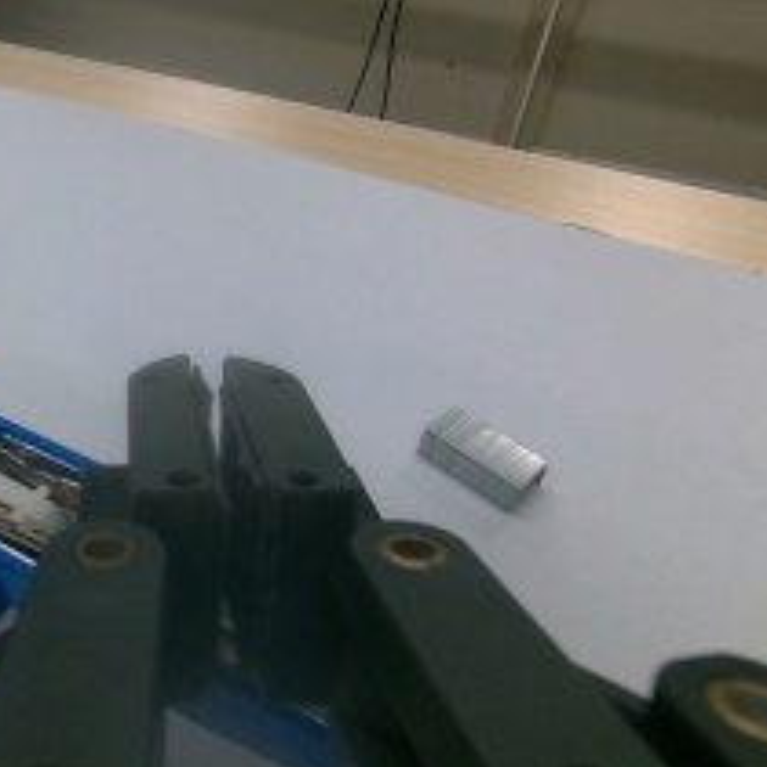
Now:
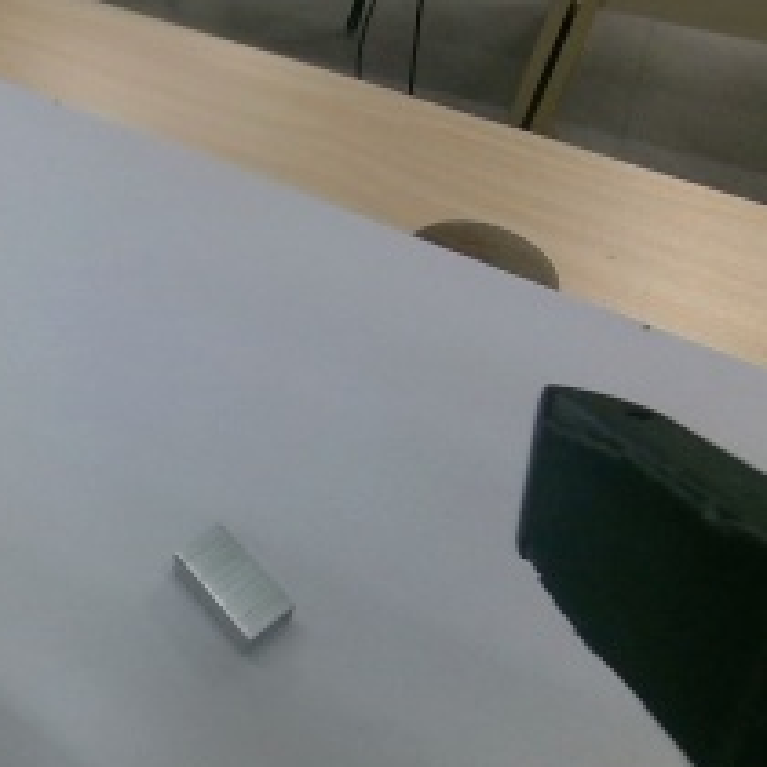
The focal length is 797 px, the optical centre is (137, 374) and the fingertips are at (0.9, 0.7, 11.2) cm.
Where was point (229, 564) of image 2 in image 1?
[477, 433]
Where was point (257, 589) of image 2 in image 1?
[511, 450]
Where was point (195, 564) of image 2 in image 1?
[447, 433]
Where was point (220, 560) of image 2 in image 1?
[469, 431]
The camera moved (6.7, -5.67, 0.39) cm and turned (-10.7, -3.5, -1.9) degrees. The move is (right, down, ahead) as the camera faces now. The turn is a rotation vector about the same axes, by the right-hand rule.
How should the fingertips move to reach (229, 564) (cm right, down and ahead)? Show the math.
In image 1: (477, 433)
Lens distortion: small
With the camera's turn undone = (477, 433) rotated by (10.7, 3.5, 1.9) degrees = (537, 296)
Disparity in x = 537 - 229 = 308 px
Pixels from centre = 537 - 137 = 400 px
Depth = (focal length * move right - pixels from centre * move ahead) / disparity = (797 * 6.7 - 400 * 0.39) / 308 = (5339.9 - 156) / 308 = 5183.9 / 308 = 16.8 cm
Right of the camera = (x - centre x) * depth / focal length = (229 - 137) * 16.8 / 797 = 1.9 cm
Down from the camera = (y - centre y) * depth / focal length = (564 - 374) * 16.8 / 797 = 4.0 cm
From the fingertips = (right, down, depth) - fingertips = (1.9, 4.0, 16.8) - (0.9, 0.7, 11.2) = (1.0, 3.3, 5.6) cm
Would the fingertips close on that exact spot? no
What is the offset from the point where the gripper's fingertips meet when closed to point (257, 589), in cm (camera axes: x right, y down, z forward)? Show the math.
In image 1: (511, 450)
Lens distortion: small
With the camera's turn undone = (511, 450) rotated by (10.7, 3.5, 1.9) degrees = (571, 314)
Disparity in x = 571 - 257 = 314 px
Pixels from centre = 571 - 137 = 434 px
Depth = (focal length * move right - pixels from centre * move ahead) / disparity = (797 * 6.7 - 434 * 0.39) / 314 = (5339.9 - 169.26) / 314 = 5170.64 / 314 = 16.5 cm
Right of the camera = (x - centre x) * depth / focal length = (257 - 137) * 16.5 / 797 = 2.5 cm
Down from the camera = (y - centre y) * depth / focal length = (589 - 374) * 16.5 / 797 = 4.5 cm
From the fingertips = (right, down, depth) - fingertips = (2.5, 4.5, 16.5) - (0.9, 0.7, 11.2) = (1.6, 3.8, 5.3) cm
Would the fingertips close on that exact spot? no
